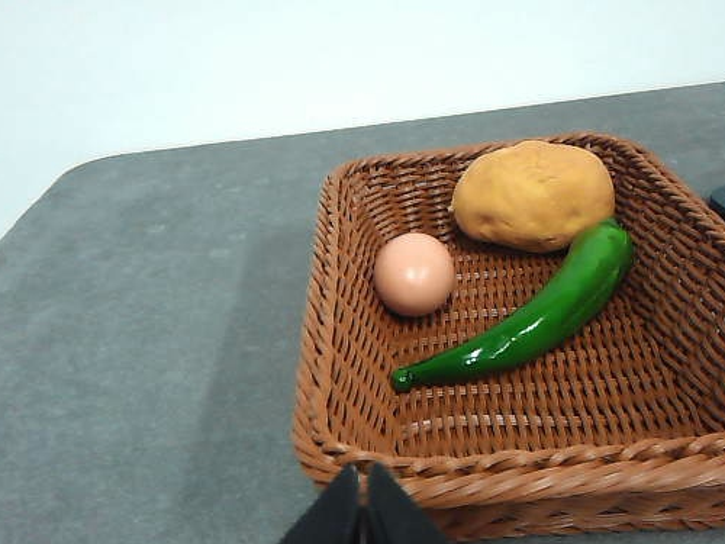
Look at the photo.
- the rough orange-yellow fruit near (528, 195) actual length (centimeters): 9.0
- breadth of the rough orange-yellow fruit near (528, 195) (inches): 2.5
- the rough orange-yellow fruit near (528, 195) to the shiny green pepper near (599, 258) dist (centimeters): 5.7
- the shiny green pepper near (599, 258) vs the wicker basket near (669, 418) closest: wicker basket
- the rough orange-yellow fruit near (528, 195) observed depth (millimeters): 368
